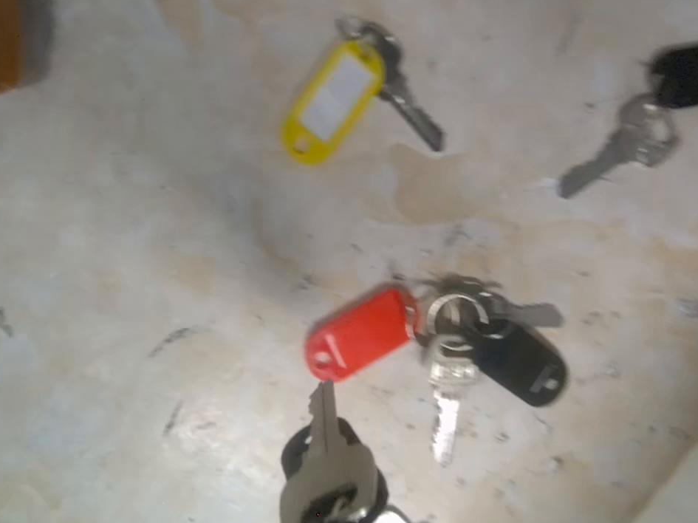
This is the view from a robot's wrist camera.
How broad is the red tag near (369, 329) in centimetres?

Approx. 2.2 centimeters

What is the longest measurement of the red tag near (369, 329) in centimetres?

Approx. 4.8 centimeters

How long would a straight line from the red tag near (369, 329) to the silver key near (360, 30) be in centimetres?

Approx. 10.7 centimeters

